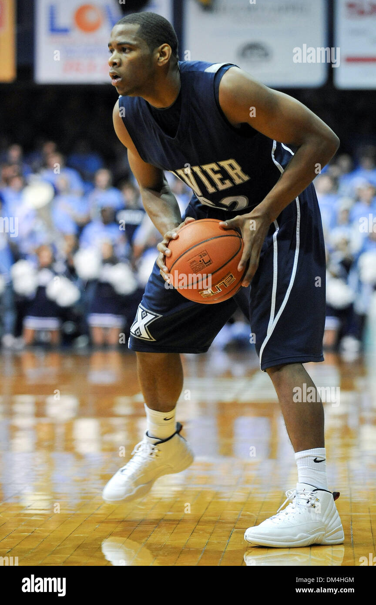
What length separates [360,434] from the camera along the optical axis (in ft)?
28.1

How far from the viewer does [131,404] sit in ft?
35.0

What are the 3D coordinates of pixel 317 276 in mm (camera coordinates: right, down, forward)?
(429, -86, 5250)

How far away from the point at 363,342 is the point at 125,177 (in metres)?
5.83

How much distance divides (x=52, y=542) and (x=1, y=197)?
1636 centimetres

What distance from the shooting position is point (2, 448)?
783cm

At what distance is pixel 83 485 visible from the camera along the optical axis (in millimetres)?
6434

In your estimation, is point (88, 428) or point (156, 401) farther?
point (88, 428)

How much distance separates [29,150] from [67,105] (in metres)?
0.94

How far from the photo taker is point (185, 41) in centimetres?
1919

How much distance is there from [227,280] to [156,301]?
2.06 ft

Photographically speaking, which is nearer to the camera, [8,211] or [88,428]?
[88,428]

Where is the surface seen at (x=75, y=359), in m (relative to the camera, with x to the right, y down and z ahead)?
(-1.18, 0.59, 16.58)

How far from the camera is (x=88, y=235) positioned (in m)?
19.7

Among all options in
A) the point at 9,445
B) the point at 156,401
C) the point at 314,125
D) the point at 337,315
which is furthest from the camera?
the point at 337,315

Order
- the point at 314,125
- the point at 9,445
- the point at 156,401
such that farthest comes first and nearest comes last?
1. the point at 9,445
2. the point at 156,401
3. the point at 314,125

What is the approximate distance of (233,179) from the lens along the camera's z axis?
529cm

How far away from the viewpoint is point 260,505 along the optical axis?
582 cm

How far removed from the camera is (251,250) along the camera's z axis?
502 cm

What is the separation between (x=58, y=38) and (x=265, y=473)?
525 inches

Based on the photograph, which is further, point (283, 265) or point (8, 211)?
point (8, 211)

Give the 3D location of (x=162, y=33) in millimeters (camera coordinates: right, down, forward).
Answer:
(-79, -850, 5020)

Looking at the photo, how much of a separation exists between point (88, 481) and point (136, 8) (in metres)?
13.0
